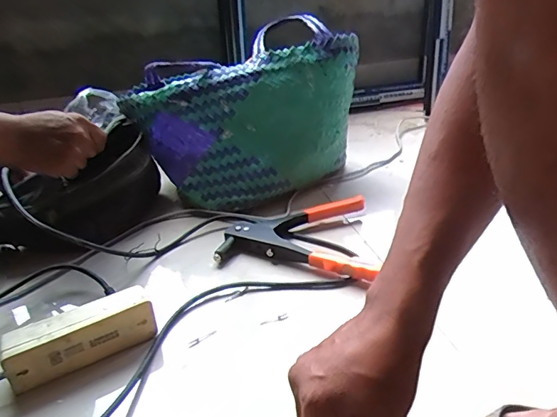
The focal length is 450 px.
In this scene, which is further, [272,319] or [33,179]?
[33,179]

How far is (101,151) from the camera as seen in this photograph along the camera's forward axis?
2.205 ft

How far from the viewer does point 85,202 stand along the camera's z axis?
27.07 inches

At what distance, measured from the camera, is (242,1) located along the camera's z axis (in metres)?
1.080

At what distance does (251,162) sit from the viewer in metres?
0.771

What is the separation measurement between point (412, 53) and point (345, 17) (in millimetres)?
246

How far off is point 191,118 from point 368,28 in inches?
30.63

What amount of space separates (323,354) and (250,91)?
536mm

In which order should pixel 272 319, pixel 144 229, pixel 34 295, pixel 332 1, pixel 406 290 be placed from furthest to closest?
pixel 332 1, pixel 144 229, pixel 34 295, pixel 272 319, pixel 406 290

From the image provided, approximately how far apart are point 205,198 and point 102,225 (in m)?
0.173

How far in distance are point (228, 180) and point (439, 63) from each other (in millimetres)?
696

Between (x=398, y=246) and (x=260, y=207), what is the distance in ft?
1.490

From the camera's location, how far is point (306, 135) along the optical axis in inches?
31.28

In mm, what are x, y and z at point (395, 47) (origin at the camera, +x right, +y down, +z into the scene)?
(349, -482, 1347)

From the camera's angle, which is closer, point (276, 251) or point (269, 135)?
point (276, 251)

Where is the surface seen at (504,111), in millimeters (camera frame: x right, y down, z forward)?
(113, -49, 230)

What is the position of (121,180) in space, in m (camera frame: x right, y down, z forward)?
(-0.260, -0.047, 0.726)

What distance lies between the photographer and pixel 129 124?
0.790 meters

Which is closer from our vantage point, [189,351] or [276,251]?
[189,351]

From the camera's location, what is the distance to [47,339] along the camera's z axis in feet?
1.504

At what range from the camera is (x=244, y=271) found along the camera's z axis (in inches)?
25.12

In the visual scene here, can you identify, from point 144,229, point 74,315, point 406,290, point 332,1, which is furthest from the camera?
point 332,1

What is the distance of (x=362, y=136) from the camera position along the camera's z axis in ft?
3.680
